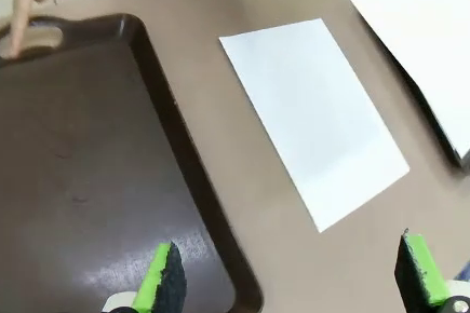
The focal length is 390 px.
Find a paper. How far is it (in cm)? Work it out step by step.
Pixel: (334, 143)
Edge pixels: (273, 28), (365, 202)
Size in pixels = √((365 − 273)² + (202 − 28)²) = 197 px
True size ≈ 29.5 cm
Distance = focal length × true size / size in pixels = 390 × 29.5 / 197 = 58.4 cm
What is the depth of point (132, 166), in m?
0.401
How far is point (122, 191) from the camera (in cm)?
38.6
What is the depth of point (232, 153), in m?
0.473
